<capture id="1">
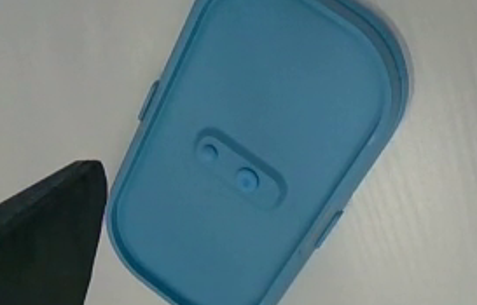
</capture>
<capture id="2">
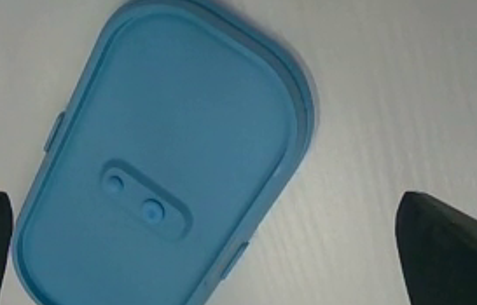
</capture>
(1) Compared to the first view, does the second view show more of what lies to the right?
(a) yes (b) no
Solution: a
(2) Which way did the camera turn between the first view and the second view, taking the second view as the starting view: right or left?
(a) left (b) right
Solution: a
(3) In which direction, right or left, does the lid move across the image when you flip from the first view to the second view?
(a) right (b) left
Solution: b
